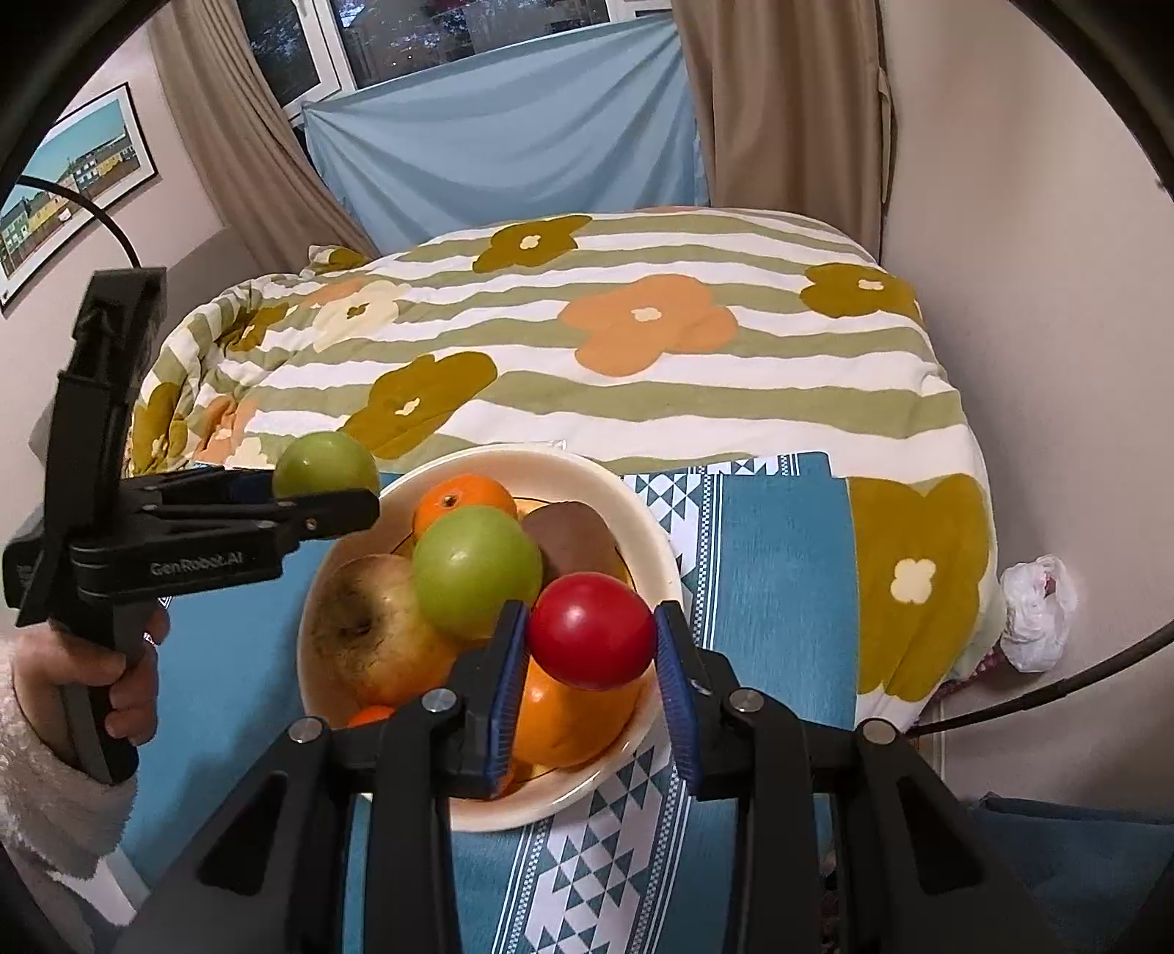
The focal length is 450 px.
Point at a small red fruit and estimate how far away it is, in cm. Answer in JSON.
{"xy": [593, 634], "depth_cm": 10.2}
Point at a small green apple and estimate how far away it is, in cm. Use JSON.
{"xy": [475, 561], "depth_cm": 16.1}
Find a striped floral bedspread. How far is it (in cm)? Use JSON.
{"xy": [658, 339], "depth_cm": 64.5}
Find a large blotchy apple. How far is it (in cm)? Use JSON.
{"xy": [373, 634], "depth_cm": 16.4}
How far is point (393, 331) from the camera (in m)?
0.847
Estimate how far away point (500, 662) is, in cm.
8.6
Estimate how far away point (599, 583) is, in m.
0.112
